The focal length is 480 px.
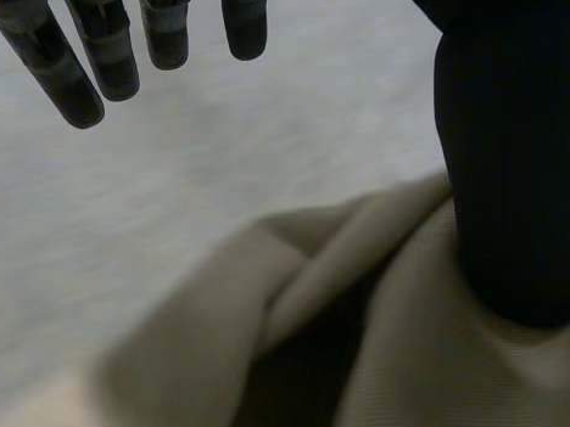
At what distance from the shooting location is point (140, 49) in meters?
0.590

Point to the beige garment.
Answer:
[417,426]

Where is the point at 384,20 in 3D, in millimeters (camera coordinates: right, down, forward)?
(155, -304, 772)

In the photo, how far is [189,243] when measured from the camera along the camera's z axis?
23.78 inches

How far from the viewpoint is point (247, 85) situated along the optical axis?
655mm

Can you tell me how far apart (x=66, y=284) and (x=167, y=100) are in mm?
257

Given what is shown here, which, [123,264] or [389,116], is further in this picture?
[389,116]

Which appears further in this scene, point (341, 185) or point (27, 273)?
point (341, 185)

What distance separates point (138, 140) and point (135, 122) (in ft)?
0.075

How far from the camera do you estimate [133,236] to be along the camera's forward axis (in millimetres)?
574

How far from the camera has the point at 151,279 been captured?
0.579 meters

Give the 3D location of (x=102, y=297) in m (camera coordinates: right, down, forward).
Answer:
(-0.217, 0.100, 0.553)

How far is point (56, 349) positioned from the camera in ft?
1.730

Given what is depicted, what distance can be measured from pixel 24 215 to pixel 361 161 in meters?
0.466

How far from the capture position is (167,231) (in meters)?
0.592

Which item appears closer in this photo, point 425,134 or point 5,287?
point 5,287

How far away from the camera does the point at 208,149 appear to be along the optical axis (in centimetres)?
62.5

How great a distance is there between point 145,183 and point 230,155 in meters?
0.120
